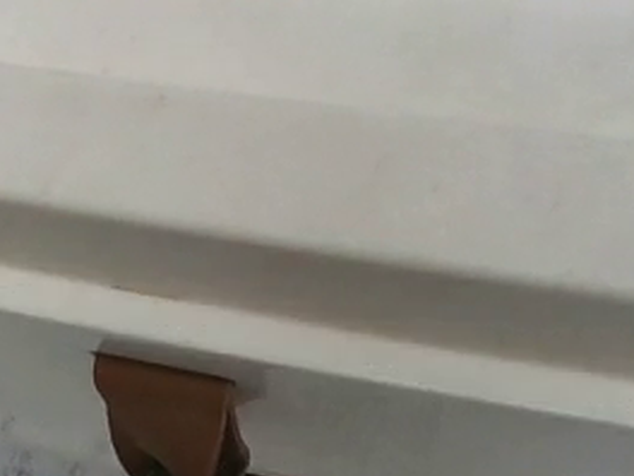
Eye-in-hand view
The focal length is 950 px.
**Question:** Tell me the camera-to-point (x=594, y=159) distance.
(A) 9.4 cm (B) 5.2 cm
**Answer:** A

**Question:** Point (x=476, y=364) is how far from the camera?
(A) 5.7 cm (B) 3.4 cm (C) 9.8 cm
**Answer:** C

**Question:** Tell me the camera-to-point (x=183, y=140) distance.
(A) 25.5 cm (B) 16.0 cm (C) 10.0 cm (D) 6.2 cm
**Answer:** C

